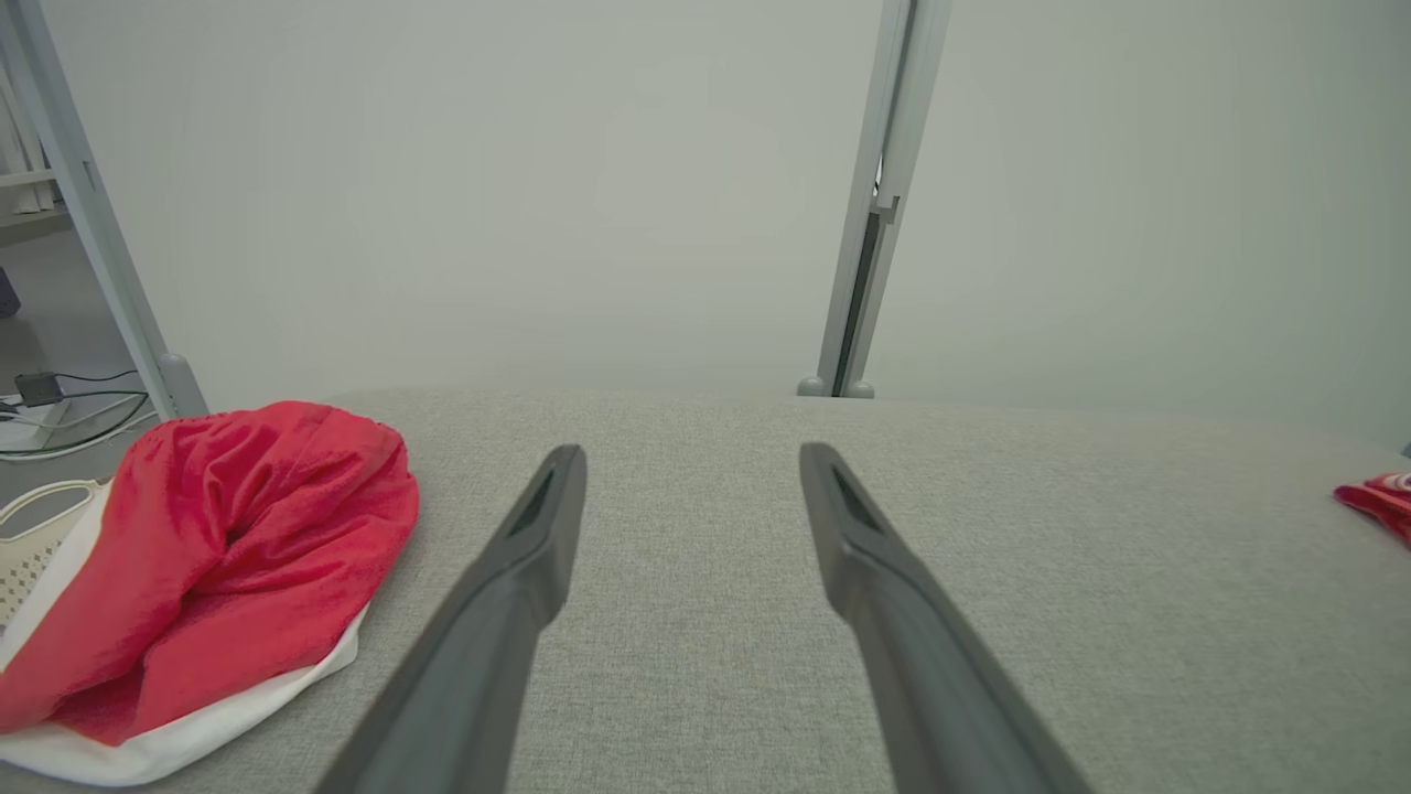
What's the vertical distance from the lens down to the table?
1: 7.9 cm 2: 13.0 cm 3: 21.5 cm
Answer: 3
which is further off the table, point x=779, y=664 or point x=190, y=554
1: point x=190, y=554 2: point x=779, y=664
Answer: 1
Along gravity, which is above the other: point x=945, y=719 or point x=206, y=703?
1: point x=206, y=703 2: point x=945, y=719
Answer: 2
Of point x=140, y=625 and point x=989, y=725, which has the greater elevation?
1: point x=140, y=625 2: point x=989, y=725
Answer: 2
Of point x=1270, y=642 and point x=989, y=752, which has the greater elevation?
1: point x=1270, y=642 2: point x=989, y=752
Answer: 2
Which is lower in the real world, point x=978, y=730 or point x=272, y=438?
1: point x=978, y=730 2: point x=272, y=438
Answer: 2
